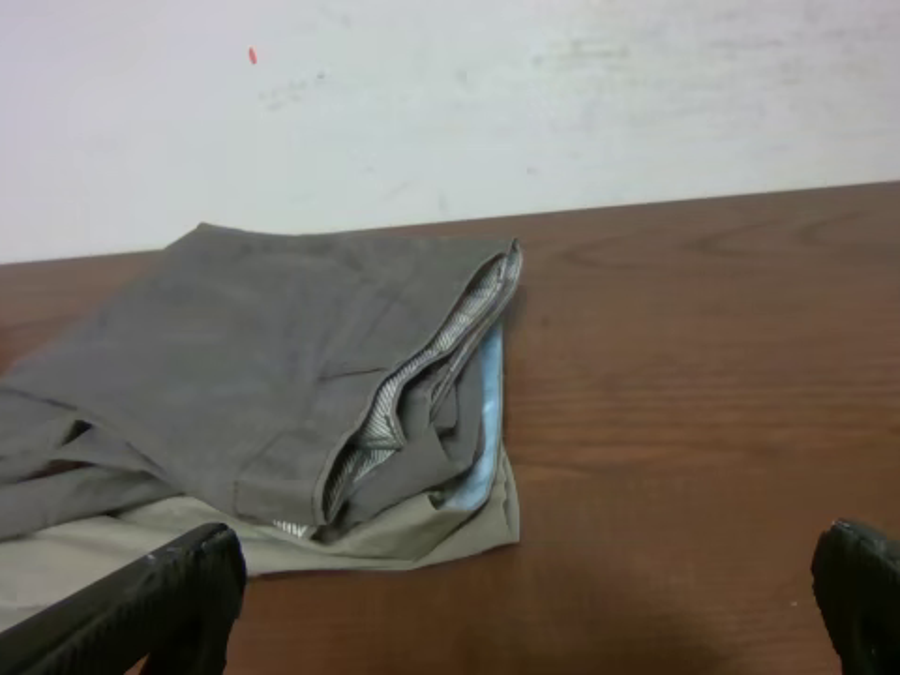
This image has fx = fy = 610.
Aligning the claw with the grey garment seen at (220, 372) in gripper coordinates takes 157 millimeters left and 78 millimeters down.
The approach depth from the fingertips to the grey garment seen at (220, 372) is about 196 millimeters.
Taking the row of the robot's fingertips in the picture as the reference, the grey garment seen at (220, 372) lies above it.
